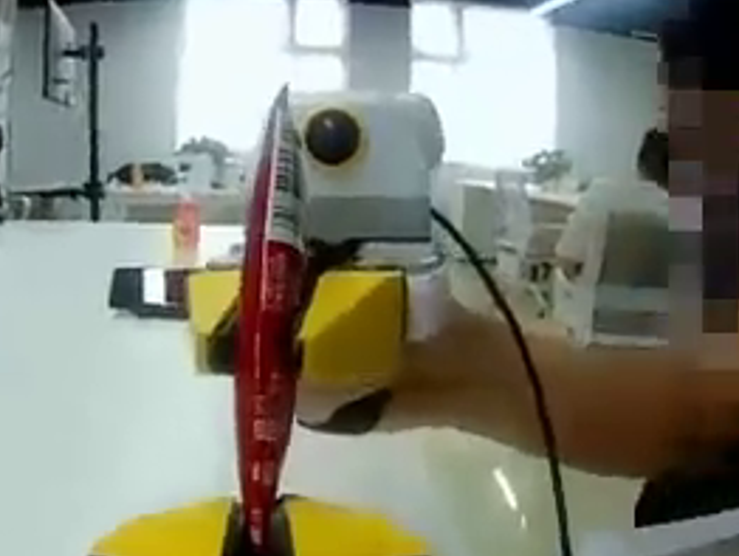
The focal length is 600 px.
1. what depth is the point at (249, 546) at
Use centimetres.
10.5 cm from the camera.
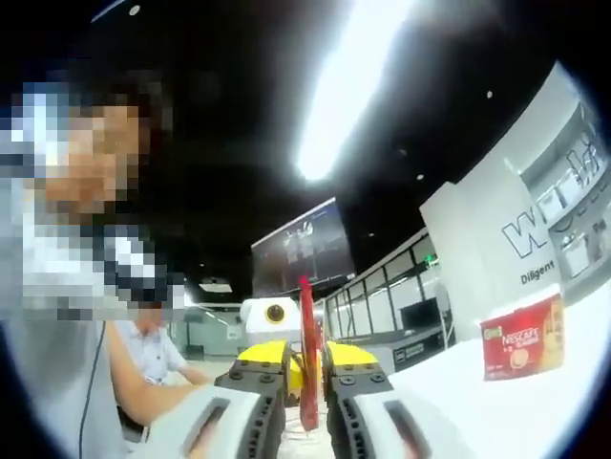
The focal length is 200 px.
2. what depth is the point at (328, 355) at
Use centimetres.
8.7 cm from the camera.
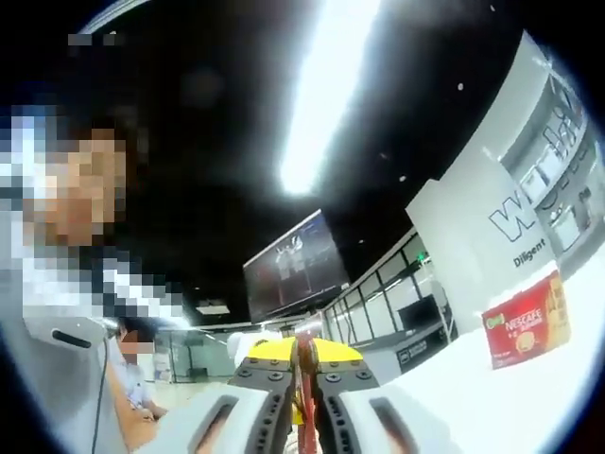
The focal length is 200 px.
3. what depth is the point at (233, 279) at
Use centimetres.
368.8 cm from the camera.
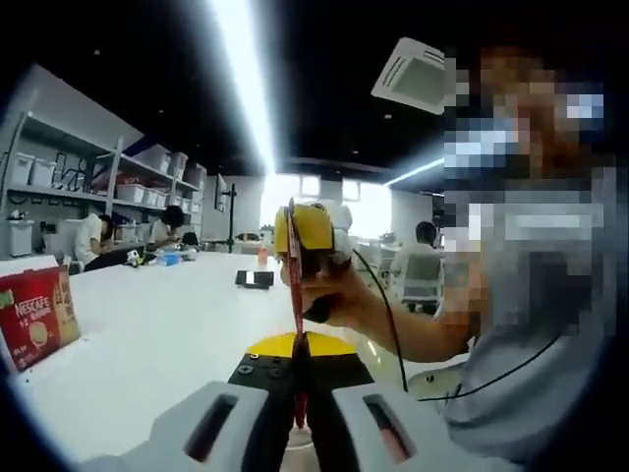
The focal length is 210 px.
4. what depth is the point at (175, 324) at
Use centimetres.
42.7 cm from the camera.
